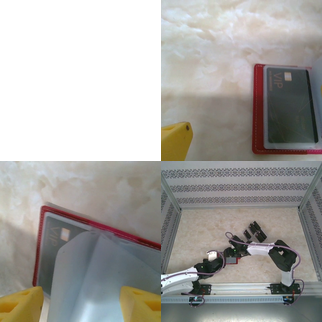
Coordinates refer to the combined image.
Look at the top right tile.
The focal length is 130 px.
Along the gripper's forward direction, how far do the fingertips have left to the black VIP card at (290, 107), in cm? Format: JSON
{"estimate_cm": 5.1}
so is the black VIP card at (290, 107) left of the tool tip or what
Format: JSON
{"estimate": false}
